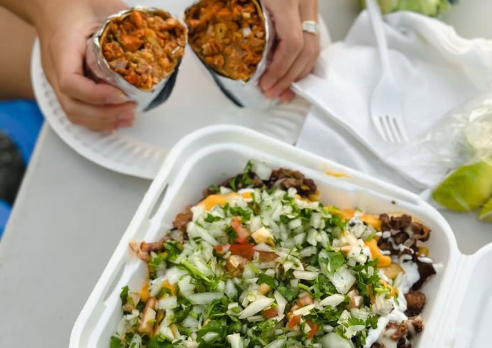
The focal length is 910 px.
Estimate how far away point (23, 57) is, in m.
0.869
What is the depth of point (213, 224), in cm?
66.2
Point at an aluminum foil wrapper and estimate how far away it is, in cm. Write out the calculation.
Position in the image: (117, 79)
Opposite edges: (94, 33), (163, 102)
Span in the image = sqrt((163 - 94)^2 + (102 - 33)^2) = 98 px
True span: about 7.7 cm
Depth = focal length * true span / span in the image = 910 * 7.7 / 98 = 71.5 cm
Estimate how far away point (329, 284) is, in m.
0.629
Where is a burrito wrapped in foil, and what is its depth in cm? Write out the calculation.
Position in the image: (138, 53)
Opposite edges: (129, 98), (149, 7)
Span in the image = sqrt((149 - 129)^2 + (98 - 7)^2) = 93 px
True span: about 7.4 cm
Depth = focal length * true span / span in the image = 910 * 7.4 / 93 = 72.4 cm
